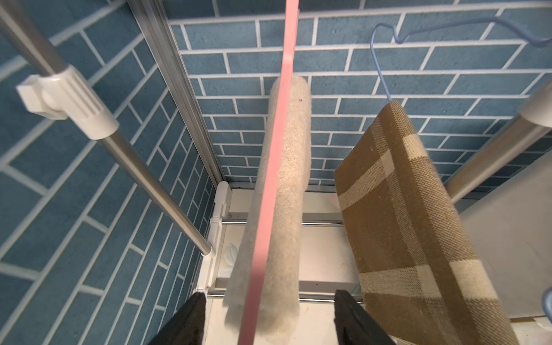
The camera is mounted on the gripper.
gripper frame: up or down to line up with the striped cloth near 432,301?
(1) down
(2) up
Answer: 1
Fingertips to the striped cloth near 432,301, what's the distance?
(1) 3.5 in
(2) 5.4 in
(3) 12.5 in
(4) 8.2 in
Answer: 4
